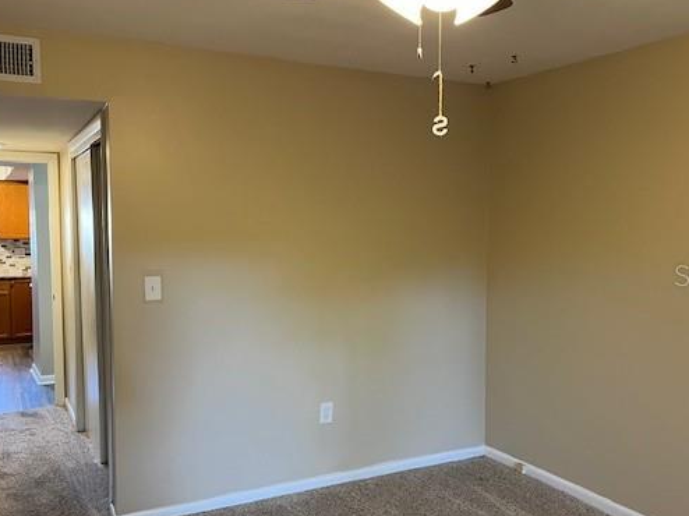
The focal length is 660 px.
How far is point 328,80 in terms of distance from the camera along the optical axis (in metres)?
3.45

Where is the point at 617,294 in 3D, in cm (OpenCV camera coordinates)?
(132, 18, 314)

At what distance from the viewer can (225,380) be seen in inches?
130

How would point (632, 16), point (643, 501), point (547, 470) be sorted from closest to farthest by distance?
point (632, 16) → point (643, 501) → point (547, 470)

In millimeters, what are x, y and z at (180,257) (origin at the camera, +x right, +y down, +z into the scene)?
(-782, -2, 3151)

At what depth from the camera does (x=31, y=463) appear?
393 centimetres

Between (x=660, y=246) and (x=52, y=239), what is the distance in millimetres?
4303

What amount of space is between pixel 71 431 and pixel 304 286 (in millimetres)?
2246

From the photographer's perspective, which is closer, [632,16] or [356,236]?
[632,16]

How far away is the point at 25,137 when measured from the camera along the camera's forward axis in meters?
4.13

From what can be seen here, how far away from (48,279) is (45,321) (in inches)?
15.8

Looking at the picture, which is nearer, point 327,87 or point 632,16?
point 632,16

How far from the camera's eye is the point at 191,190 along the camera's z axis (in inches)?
124

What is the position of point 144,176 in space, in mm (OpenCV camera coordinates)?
(-922, -375, 3053)

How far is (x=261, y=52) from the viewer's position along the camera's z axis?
10.4ft

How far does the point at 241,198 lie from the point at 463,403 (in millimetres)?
1844

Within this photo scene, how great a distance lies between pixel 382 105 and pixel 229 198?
3.33 feet

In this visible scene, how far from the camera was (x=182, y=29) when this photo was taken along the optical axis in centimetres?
282

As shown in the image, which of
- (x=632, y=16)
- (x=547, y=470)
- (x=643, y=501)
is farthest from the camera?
(x=547, y=470)

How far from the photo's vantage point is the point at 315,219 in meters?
3.47

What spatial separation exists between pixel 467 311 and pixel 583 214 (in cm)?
95

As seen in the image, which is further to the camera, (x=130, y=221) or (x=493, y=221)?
(x=493, y=221)

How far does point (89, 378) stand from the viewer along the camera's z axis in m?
4.21
